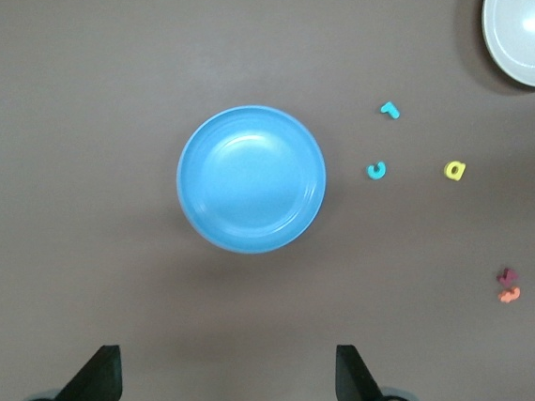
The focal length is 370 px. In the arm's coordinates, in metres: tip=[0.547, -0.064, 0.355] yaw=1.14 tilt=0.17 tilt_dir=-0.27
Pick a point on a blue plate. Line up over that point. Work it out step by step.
Blue plate: pixel (251, 176)
Where the gripper would land: (237, 196)
Offset right in the picture ~ 0.019 m
Offset up in the picture ~ 0.028 m
Picture right, in the arm's axes = (cos(yaw), sin(yaw)) = (cos(1.14), sin(1.14)) = (0.418, 0.909)
Picture up, in the arm's axes = (-sin(yaw), cos(yaw)) = (-0.909, 0.418)
Move = offset right * picture right + offset up * picture up = 0.019 * (0.418, 0.909) + 0.028 * (-0.909, 0.418) = (-0.018, 0.029) m
Goal = tip + move = (0.547, -0.064) + (-0.018, 0.029) = (0.529, -0.035) m
Distance to move = sqrt((-0.018)**2 + 0.029**2) = 0.034 m
Lined up before the move (within 0.02 m)? 0.034 >= 0.02, so no
